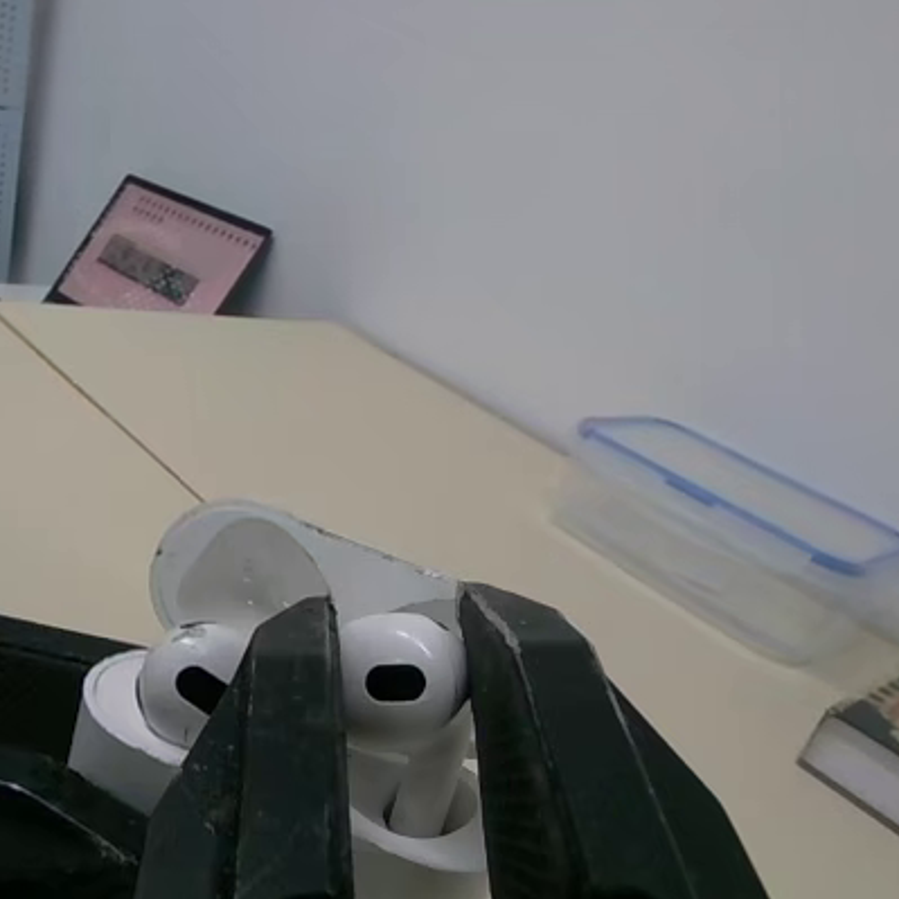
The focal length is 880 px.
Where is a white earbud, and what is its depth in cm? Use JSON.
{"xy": [406, 677], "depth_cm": 9.2}
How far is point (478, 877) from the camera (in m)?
0.10
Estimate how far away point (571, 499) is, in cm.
61.5
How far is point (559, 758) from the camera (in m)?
0.07
